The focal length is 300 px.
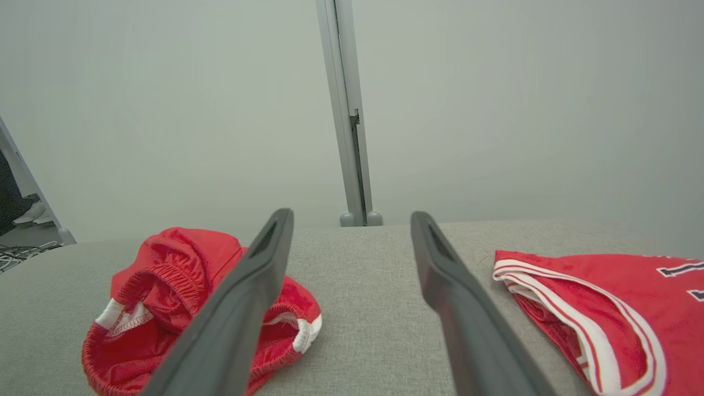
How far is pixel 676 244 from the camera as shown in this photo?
0.657 m

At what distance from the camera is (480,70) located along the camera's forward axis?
1.926 ft

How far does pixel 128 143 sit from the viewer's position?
795mm

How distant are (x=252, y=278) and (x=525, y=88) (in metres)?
0.674

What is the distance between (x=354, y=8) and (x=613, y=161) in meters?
0.623

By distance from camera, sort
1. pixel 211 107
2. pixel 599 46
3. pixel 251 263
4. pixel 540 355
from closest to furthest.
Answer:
pixel 251 263 → pixel 540 355 → pixel 599 46 → pixel 211 107

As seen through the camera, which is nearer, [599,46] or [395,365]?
[395,365]

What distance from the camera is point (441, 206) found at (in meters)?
0.727

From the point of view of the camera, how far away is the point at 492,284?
310mm

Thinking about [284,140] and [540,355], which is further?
[284,140]

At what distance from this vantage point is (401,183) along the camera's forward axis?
2.358 feet

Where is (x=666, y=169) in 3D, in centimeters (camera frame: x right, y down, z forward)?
(66.7, -6.1, 59.8)

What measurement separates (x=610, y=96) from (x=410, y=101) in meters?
0.389

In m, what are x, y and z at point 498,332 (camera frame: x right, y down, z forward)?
(0.032, 0.029, 0.063)

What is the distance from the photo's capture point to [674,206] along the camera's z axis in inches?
24.62

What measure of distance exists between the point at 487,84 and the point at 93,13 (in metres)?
0.887

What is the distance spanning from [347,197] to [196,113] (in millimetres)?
420

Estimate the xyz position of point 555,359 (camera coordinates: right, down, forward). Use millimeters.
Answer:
(161, 128, 227)

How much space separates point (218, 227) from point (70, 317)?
520mm

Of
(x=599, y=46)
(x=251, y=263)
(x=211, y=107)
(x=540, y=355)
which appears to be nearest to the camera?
(x=251, y=263)

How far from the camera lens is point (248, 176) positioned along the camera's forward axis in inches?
30.61

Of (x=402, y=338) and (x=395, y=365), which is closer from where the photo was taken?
(x=395, y=365)

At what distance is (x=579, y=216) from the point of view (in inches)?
26.44
